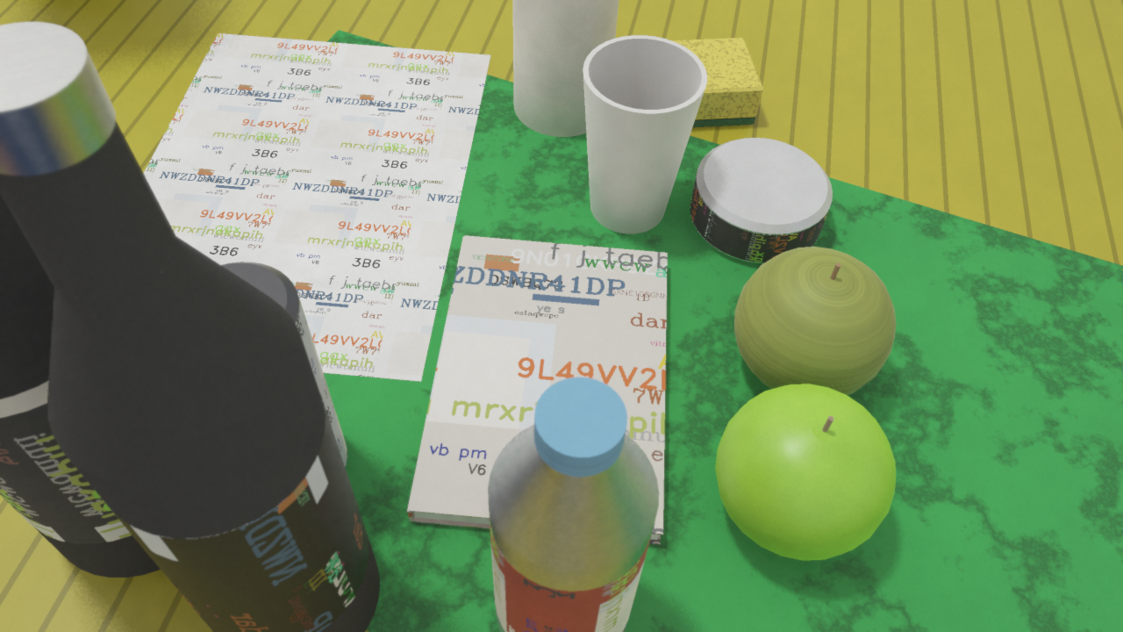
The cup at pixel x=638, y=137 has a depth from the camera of 49.7 cm.
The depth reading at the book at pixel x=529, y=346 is 50.0 cm.
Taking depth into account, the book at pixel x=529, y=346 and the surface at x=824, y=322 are 15.9 cm apart.
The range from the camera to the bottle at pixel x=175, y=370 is 23.9 cm.
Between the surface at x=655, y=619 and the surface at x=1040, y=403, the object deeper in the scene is the surface at x=1040, y=403.
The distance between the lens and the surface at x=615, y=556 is 31.1 cm.
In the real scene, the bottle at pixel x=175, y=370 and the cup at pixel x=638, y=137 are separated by 31.8 cm, point to point.
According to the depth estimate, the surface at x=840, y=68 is 68.5 cm from the camera.
